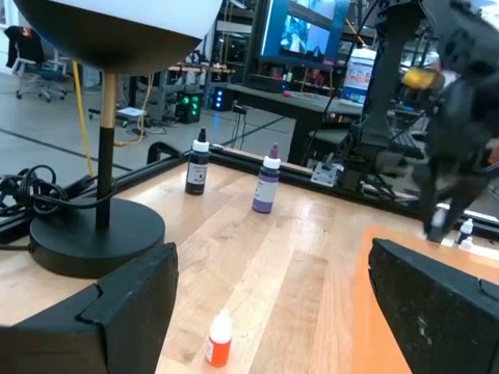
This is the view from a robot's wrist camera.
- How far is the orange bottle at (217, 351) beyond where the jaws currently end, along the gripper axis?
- 11.6 centimetres.
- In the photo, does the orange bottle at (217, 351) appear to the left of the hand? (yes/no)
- Yes.
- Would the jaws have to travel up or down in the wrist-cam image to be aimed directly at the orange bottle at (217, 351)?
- Down.
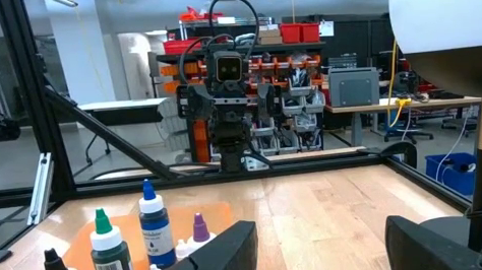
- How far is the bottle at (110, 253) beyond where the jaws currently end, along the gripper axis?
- 16.7 centimetres.
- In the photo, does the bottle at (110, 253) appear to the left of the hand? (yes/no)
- Yes.
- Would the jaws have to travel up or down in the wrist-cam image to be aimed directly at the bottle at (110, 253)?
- Down.
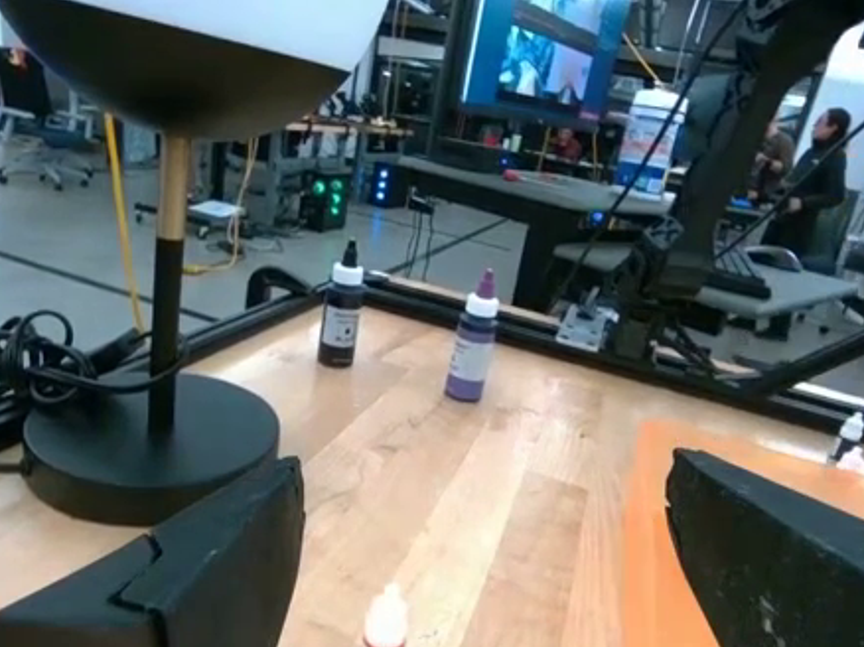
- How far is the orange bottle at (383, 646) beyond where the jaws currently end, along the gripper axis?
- 11.7 centimetres.
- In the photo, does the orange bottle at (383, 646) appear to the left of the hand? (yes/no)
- Yes.
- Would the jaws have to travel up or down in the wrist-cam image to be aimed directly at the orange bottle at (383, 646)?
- Down.
